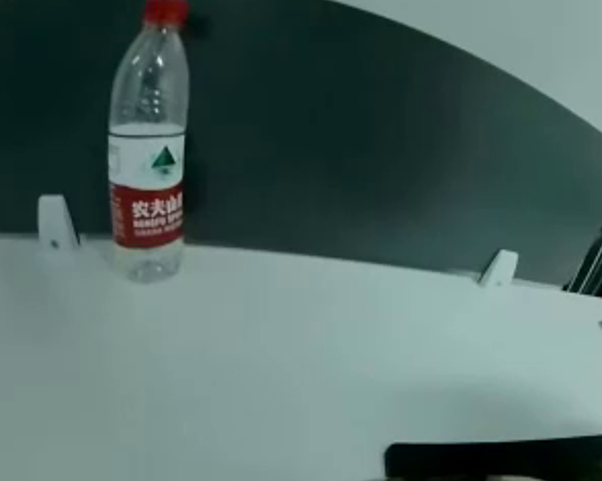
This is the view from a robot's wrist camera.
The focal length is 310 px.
- How long would a straight line from the surface at (502, 310) to the dark divider panel seen at (400, 146) be in m? Roughly is fine. Format: JSON
- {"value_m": 0.23}
- So which is further, the surface at (584, 479) or the surface at (539, 119)? Format: JSON
- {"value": "surface at (539, 119)"}
- I want to know how far the dark divider panel seen at (400, 146) is from the camera. Report lengths in m. Roughly is fine. Format: JSON
- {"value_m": 0.31}
- Say which is more distant from the camera: the surface at (502, 310) or the surface at (385, 46). Format: JSON
- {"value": "surface at (502, 310)"}
- Length of the straight line joining the surface at (584, 479) and the surface at (551, 322) in m? Roughly is fine. Format: JSON
- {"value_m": 0.24}
- Tell me the distance between the surface at (422, 318) and the surface at (248, 299). Report lengths in m. Roughly is fine. Format: JSON
- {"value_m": 0.17}
- distance the surface at (385, 46) and the surface at (539, 119)
Report lengths in m. Roughly is fine. Format: JSON
- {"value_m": 0.18}
- Please verify whether the lens is less than 0.13 m from the surface at (248, 299). Format: JSON
- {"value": false}
